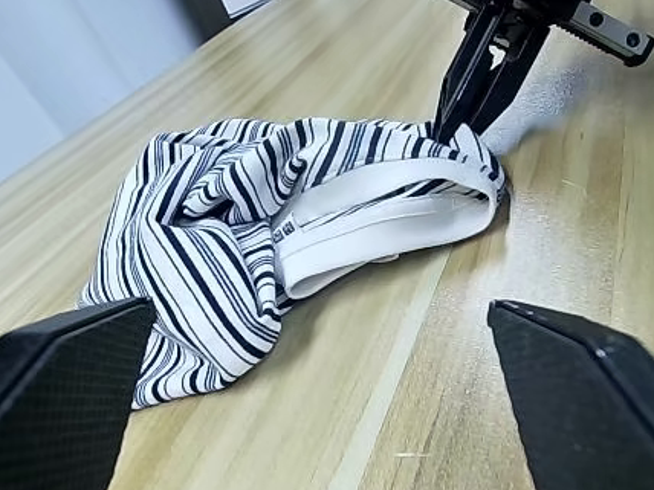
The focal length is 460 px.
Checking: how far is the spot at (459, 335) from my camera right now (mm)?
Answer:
156 millimetres.
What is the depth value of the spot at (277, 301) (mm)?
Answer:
193 millimetres.
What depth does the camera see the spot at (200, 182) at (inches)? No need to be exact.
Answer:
9 inches.
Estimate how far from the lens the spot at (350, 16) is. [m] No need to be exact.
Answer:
0.72 metres.
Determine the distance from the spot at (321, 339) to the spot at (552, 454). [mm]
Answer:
117 millimetres.
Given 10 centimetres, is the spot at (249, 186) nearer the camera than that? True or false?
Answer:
False.
